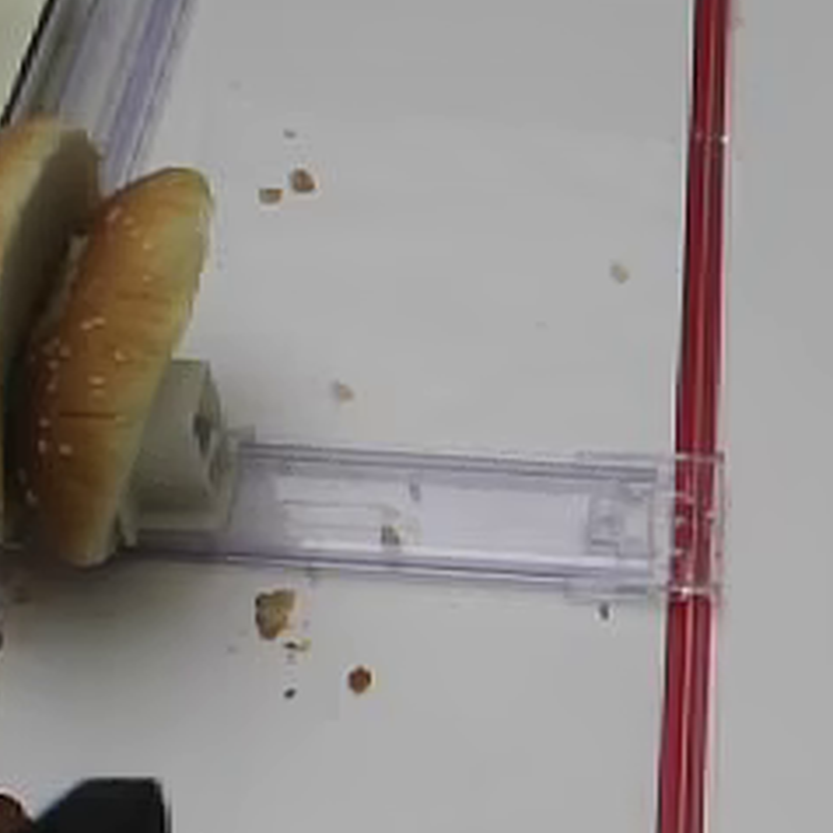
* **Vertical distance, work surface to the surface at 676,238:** 0.0 cm
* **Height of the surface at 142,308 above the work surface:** 8.1 cm
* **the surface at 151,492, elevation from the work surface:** 2.0 cm
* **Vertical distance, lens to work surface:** 34.2 cm
